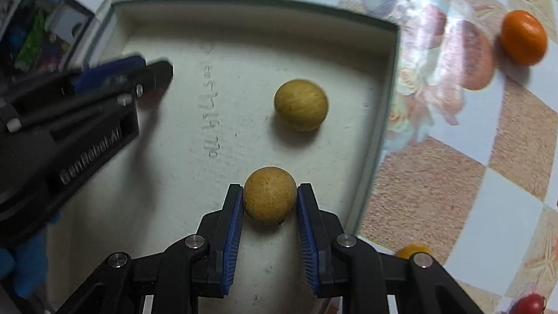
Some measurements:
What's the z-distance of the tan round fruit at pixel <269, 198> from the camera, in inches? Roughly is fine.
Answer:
4
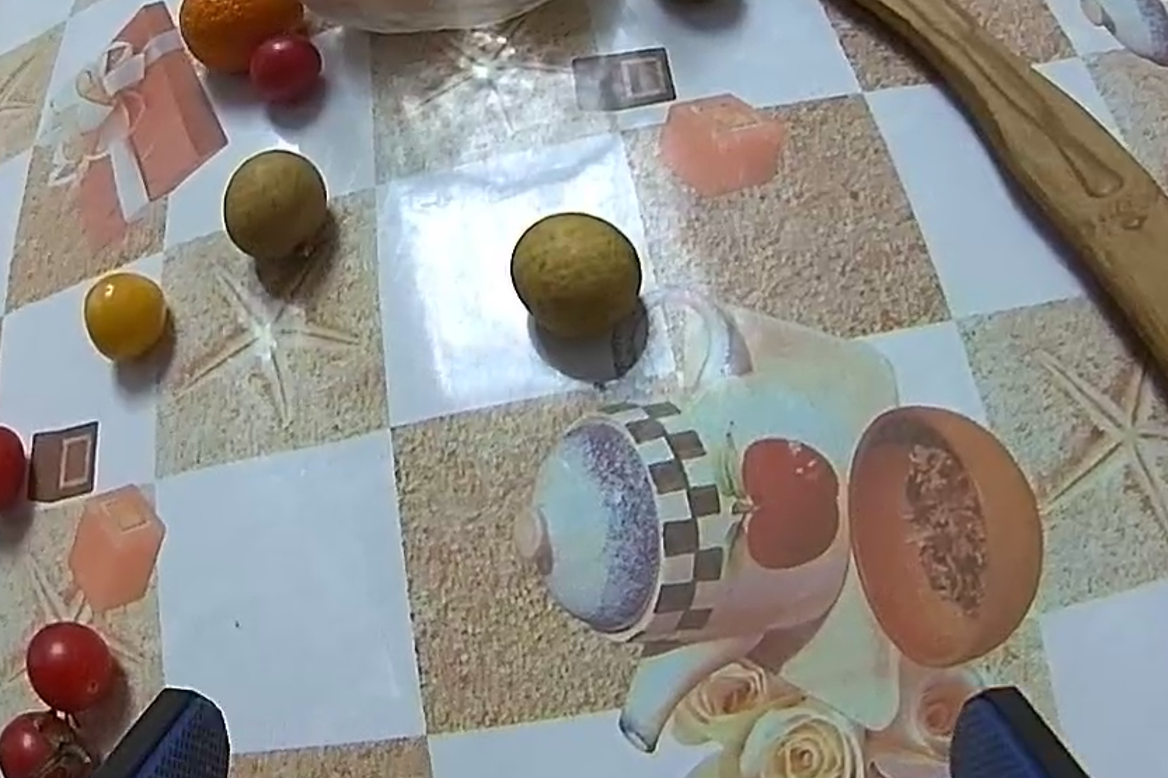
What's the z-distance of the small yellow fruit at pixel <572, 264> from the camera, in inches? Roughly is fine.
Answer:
7
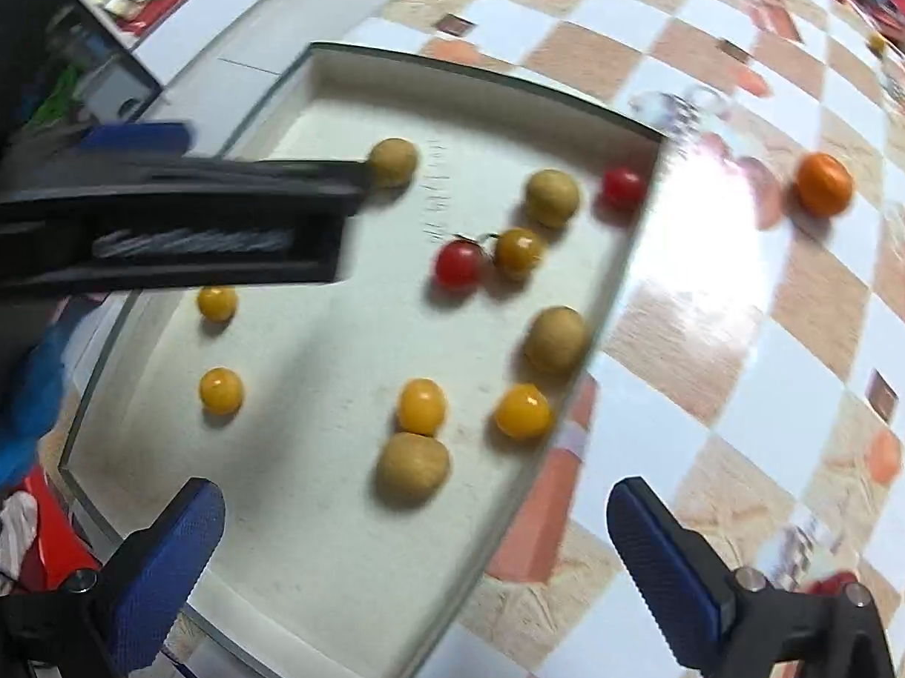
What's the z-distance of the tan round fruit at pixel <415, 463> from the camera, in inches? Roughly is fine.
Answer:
7
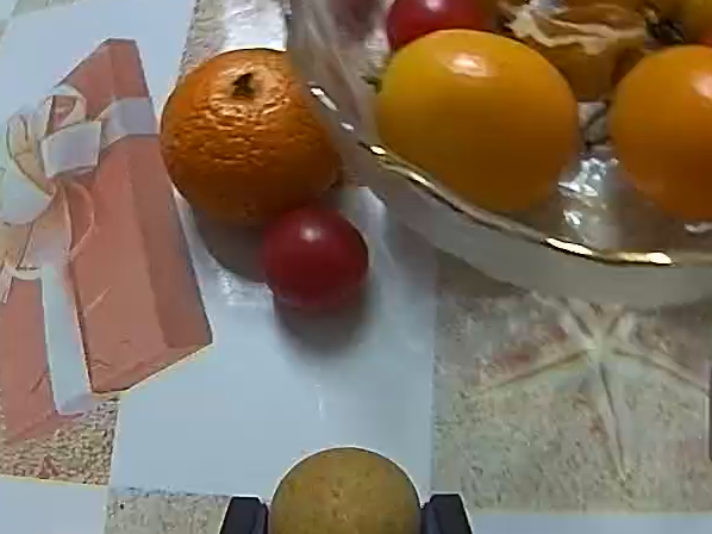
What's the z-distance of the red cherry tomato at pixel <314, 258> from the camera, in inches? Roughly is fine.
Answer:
5
